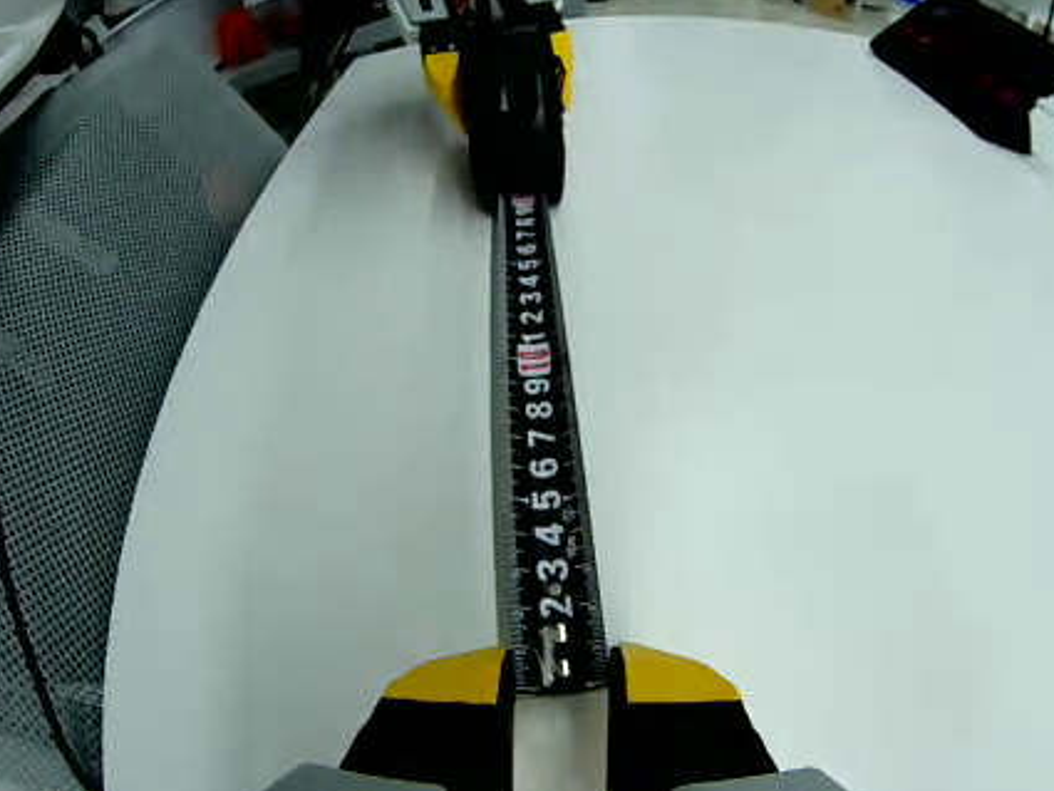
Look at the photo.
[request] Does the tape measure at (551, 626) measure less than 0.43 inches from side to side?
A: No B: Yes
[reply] A
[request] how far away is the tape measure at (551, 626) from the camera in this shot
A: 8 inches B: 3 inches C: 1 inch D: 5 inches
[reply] D
